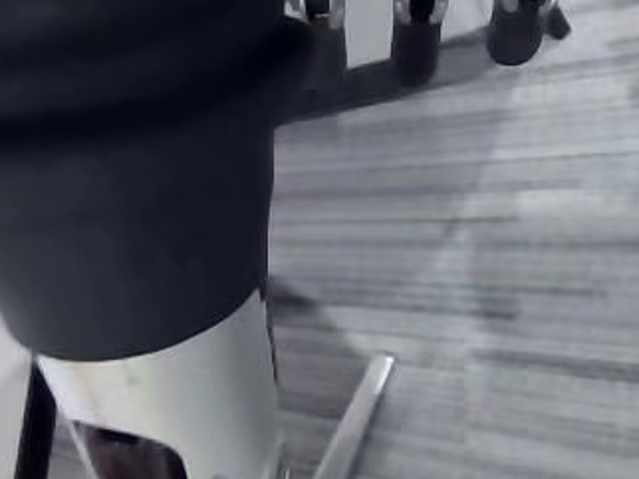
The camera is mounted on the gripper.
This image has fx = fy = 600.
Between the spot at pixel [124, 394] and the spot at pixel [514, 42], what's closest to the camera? the spot at pixel [124, 394]
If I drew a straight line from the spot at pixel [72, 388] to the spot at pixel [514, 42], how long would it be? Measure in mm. 158 millimetres
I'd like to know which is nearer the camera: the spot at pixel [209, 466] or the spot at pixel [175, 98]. the spot at pixel [175, 98]
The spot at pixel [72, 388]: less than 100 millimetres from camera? yep
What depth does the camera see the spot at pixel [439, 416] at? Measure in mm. 623 millimetres
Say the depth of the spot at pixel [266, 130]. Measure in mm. 63 millimetres
